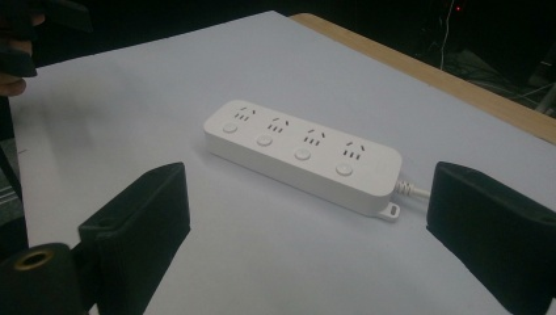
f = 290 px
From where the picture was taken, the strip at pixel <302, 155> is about two hundred seventy millimetres away.
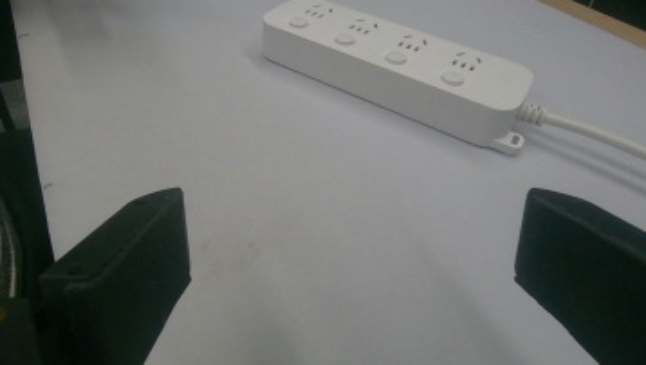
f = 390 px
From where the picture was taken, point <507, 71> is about two hundred seventy-four millimetres away.
